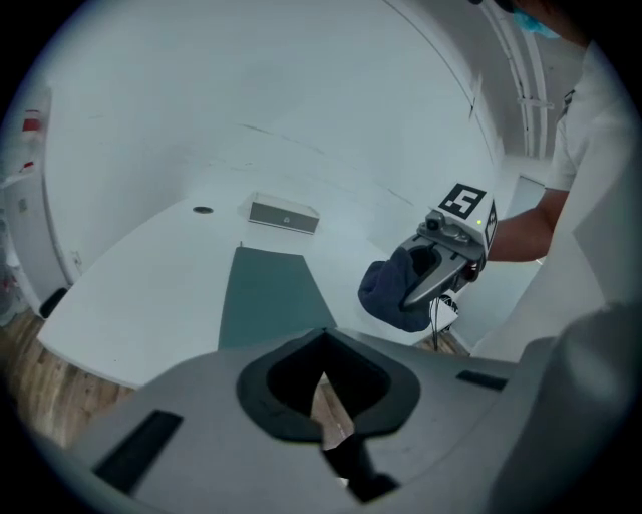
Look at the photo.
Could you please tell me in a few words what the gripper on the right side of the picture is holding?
A dark blue cloth item
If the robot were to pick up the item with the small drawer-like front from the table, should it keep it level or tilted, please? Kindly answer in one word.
Level
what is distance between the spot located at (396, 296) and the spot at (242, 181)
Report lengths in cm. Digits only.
60.8
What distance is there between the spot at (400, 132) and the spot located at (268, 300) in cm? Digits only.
92.6
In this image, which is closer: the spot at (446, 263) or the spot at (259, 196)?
spot at (446, 263)
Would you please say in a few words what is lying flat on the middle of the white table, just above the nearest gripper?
A green mat
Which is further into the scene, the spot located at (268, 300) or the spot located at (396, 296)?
spot located at (268, 300)
